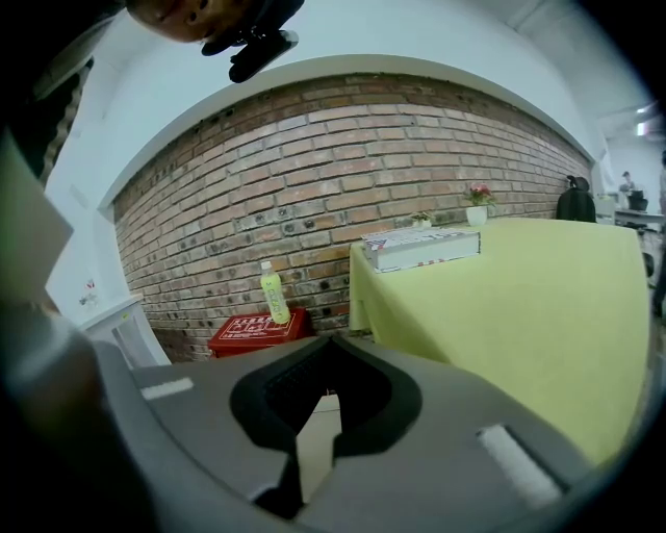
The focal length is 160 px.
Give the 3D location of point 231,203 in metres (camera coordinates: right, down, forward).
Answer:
(-0.406, -0.230, 0.537)

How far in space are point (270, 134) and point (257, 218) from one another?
13.10 inches

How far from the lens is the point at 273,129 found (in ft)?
1.567

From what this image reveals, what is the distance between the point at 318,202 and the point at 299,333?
0.457m

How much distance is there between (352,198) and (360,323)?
46.0cm

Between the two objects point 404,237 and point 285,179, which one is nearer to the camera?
point 404,237

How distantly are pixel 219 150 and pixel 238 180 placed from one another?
0.189m

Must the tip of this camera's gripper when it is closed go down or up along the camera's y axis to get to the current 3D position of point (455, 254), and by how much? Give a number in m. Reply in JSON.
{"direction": "up", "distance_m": 0.063}

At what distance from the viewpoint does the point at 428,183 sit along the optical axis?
516mm

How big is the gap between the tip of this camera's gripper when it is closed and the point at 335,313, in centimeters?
54.5

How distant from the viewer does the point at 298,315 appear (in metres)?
0.555

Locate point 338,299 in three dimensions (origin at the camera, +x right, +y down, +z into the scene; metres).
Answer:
(0.018, 0.150, 0.613)

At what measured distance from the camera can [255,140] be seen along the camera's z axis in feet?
1.591

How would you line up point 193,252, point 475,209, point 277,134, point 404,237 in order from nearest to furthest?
point 404,237, point 475,209, point 277,134, point 193,252

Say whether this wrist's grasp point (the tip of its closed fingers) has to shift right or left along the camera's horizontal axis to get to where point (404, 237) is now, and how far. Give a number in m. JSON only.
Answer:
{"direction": "right", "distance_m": 0.121}

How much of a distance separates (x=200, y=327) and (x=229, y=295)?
0.332 m

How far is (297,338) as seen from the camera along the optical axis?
458 millimetres

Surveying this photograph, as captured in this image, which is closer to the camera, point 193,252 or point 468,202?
point 468,202

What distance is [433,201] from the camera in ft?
1.737

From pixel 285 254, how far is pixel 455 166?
783 mm

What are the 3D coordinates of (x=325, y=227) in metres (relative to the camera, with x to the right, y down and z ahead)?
(-0.032, -0.123, 0.556)

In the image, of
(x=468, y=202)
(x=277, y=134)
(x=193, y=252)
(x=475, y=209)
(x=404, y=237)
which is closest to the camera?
(x=404, y=237)

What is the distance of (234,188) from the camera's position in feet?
1.723

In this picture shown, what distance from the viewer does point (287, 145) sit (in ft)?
1.619

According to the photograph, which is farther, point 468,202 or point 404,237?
point 468,202

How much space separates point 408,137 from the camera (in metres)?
0.480

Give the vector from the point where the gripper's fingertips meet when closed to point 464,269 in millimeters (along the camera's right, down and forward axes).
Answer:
(170, -44, 57)
